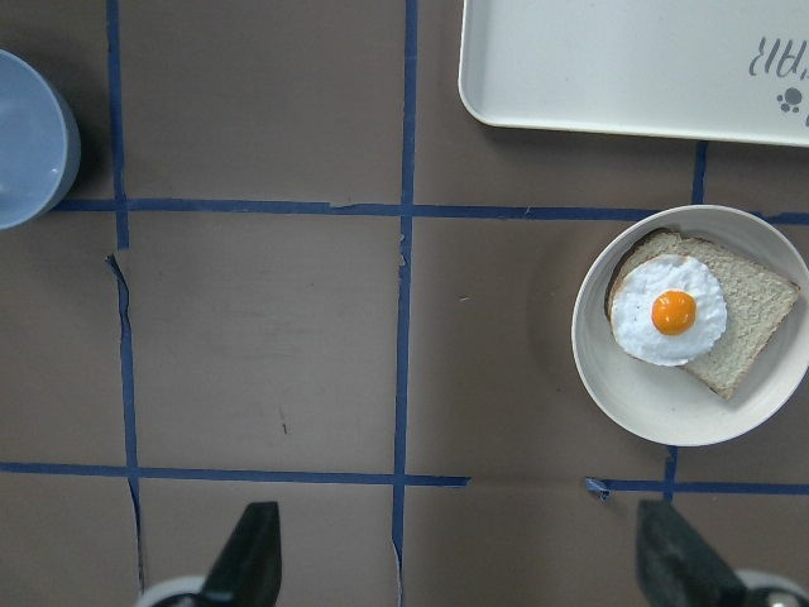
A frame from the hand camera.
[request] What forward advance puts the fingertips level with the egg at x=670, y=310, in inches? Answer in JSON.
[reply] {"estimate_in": 12.2}
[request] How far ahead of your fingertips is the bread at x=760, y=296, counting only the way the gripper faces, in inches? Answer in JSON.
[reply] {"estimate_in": 12.7}
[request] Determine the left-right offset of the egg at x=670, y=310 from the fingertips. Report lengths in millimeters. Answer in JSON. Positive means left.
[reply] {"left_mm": -193}
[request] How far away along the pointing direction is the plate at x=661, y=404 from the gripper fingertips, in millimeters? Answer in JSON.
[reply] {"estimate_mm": 343}
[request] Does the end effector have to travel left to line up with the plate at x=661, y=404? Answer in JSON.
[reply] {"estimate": false}
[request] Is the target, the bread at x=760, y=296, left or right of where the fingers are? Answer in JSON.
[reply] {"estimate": "right"}
